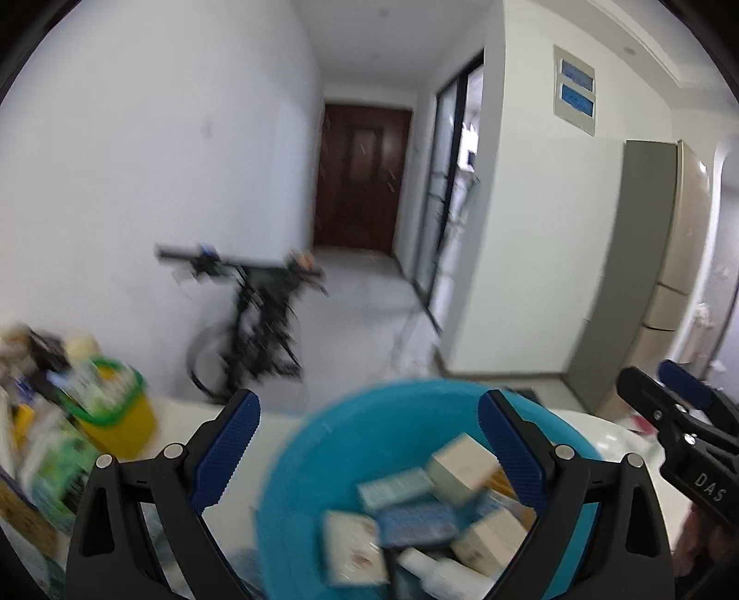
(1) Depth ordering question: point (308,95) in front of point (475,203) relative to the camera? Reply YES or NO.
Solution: NO
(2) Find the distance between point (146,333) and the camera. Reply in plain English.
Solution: Around 0.69 m.
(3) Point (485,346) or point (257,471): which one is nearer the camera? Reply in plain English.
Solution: Looks like point (257,471).
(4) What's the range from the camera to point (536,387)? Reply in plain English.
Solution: Estimated at 1.59 m.
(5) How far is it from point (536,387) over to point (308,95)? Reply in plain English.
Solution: Just about 3.22 m.
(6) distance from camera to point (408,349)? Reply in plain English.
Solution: I'd say 1.94 m.
